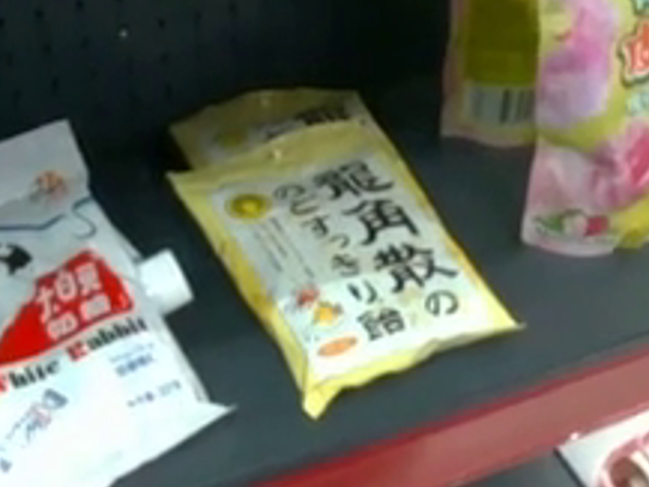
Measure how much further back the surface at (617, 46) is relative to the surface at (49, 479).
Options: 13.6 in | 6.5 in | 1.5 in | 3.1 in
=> 3.1 in
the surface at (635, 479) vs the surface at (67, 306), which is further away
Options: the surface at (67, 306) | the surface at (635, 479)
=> the surface at (635, 479)
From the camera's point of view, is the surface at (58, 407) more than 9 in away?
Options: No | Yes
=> Yes
